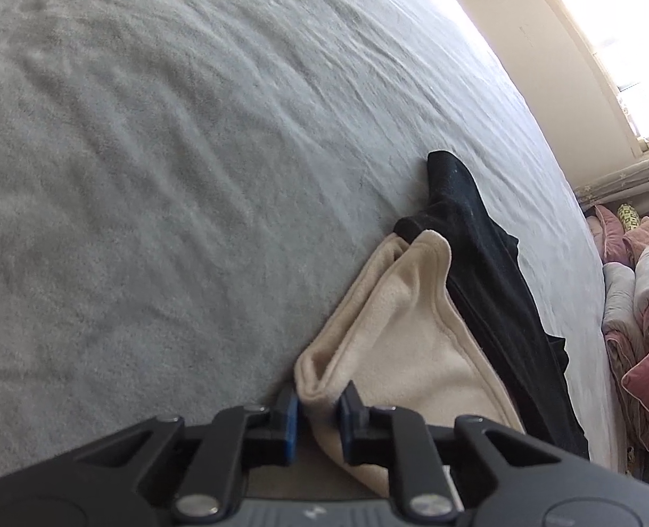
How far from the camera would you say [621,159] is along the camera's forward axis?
6.182ft

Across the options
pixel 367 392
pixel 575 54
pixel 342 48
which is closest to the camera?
pixel 367 392

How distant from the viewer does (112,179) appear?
13.5 cm

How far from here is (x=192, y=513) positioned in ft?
0.181

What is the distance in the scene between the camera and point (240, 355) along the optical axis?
14.8 centimetres

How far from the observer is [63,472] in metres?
0.058

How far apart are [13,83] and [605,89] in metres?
2.672

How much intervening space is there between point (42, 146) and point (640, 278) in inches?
52.14

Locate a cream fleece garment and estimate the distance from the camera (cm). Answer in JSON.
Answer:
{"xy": [403, 345], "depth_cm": 20.4}

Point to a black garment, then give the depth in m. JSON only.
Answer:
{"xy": [488, 260], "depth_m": 0.305}

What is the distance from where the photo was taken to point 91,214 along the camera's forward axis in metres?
0.125

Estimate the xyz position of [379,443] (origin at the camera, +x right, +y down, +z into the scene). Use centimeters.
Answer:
(1.5, 4.8, 9.9)

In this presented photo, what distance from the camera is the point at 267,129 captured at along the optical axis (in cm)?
20.5

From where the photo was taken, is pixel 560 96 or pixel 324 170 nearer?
pixel 324 170

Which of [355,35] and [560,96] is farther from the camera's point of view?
[560,96]

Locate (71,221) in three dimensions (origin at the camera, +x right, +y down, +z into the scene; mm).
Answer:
(-88, -16, 118)

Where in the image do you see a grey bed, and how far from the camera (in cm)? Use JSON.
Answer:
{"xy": [157, 160], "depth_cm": 15.2}

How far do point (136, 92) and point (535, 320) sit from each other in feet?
1.275

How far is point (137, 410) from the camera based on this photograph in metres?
0.113

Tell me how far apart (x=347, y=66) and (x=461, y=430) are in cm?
30.1
